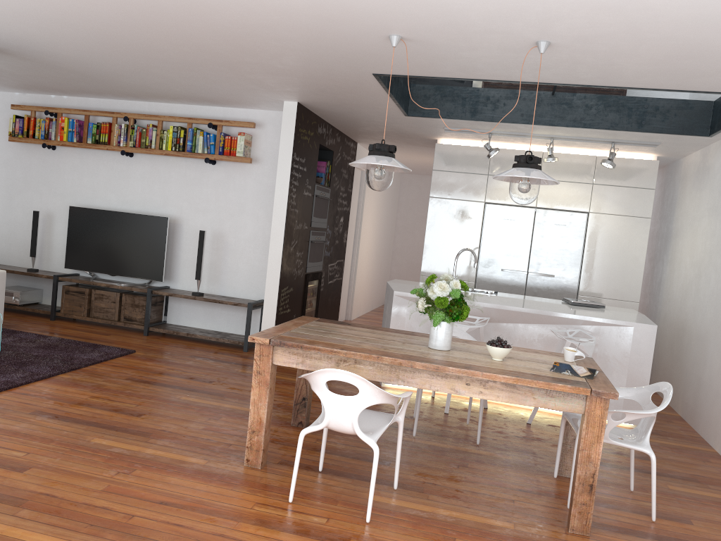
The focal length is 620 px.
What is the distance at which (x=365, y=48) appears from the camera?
395 cm

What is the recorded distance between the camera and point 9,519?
2629 millimetres

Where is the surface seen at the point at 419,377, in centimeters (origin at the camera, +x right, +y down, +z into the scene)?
(30, 55, 323)

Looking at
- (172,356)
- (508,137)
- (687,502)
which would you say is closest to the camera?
(687,502)

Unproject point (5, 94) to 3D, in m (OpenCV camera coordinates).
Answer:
(-4.16, -2.06, 7.32)

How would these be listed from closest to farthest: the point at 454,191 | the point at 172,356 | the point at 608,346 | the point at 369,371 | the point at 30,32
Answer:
the point at 369,371 < the point at 30,32 < the point at 608,346 < the point at 172,356 < the point at 454,191

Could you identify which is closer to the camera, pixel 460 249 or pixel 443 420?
pixel 443 420

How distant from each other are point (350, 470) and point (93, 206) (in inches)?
197

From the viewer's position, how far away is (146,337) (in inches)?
258

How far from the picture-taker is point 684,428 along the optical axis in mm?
5269

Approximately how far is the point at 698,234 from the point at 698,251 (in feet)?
0.56

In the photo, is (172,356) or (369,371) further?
(172,356)

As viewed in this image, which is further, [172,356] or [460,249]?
[460,249]

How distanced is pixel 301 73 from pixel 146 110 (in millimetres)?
2862

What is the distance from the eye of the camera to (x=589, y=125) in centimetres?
565

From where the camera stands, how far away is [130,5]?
361 centimetres

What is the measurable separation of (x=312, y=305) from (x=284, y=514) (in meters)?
4.32

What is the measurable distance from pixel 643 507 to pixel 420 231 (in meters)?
8.63

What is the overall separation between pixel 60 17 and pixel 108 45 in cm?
60

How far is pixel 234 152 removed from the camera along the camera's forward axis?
6535 millimetres

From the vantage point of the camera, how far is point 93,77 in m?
5.84

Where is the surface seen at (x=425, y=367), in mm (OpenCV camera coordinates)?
(331, 492, 3172)

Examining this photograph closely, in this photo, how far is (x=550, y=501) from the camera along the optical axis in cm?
344
